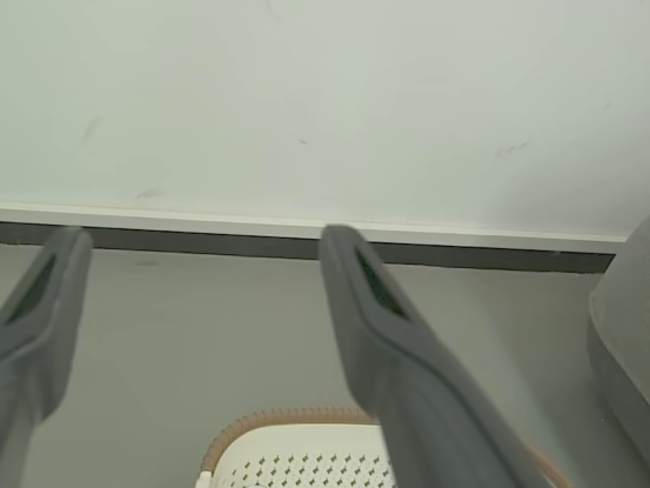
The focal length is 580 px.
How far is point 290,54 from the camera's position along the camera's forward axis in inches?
27.35

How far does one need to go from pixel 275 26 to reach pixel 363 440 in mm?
457

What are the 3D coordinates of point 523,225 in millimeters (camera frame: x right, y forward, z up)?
(292, 953, 31)

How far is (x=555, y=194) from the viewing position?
3.035 ft

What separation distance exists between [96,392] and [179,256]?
0.260 metres

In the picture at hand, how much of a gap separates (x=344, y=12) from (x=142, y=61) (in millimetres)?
247

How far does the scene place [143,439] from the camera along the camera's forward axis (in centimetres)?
59.9

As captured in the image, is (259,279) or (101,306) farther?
(259,279)

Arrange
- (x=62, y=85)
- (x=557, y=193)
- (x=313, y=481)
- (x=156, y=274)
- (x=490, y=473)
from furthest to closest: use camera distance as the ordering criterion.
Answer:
(x=557, y=193)
(x=156, y=274)
(x=62, y=85)
(x=313, y=481)
(x=490, y=473)

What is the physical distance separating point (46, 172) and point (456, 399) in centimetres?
75.5

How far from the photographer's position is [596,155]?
894 millimetres

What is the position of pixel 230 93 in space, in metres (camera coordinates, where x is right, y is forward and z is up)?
(-0.116, 0.708, 0.190)

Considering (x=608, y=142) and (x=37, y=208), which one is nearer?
(x=37, y=208)

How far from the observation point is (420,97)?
30.37 inches

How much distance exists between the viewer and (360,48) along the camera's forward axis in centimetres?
71.0

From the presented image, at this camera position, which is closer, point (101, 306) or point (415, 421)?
point (415, 421)

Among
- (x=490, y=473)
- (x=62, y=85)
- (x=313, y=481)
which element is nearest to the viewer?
(x=490, y=473)

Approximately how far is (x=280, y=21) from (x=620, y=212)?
2.015 feet

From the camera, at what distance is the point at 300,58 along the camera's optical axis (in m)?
0.700

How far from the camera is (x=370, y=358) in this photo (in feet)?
0.289

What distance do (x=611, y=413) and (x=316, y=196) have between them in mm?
448

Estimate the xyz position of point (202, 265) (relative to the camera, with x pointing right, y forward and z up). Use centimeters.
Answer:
(-17.8, 83.6, -3.2)

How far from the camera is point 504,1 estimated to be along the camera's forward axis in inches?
28.15
